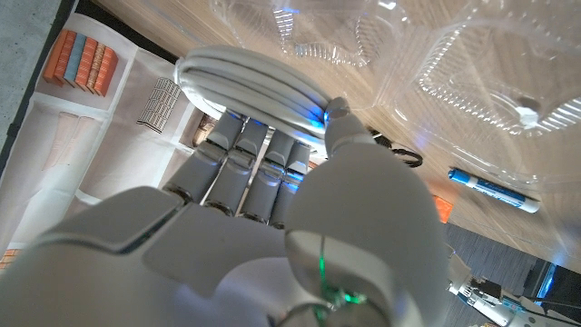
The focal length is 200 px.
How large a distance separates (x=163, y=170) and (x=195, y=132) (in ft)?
0.439

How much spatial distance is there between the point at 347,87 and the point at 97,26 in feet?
1.891

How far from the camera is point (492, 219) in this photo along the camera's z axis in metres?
0.525

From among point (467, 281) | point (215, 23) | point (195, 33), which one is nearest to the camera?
point (215, 23)

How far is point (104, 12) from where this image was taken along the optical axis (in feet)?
1.651

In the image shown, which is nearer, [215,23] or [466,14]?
[466,14]

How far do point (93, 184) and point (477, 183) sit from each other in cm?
83.5

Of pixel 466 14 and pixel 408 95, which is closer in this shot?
pixel 466 14

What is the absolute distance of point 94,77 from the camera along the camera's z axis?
46.5 cm

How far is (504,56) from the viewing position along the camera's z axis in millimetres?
143

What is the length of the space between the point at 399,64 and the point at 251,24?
18.4 centimetres

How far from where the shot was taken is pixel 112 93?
0.513 m

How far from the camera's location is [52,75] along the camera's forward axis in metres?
0.431

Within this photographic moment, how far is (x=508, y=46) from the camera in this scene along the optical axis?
13.6 centimetres

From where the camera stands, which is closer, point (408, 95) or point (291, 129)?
point (291, 129)

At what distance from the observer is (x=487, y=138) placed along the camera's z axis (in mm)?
234

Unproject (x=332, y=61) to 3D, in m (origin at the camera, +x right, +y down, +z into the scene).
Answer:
(0.056, -0.120, 0.245)

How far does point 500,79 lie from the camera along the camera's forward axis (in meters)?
0.161

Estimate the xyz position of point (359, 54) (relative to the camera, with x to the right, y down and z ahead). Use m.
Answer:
(0.076, -0.111, 0.211)

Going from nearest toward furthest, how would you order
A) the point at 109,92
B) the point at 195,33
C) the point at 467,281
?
the point at 195,33 → the point at 467,281 → the point at 109,92

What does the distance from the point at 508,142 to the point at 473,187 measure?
0.152 m

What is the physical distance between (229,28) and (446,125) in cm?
31.9

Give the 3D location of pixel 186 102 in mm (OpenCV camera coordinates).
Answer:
(-286, -175, 574)
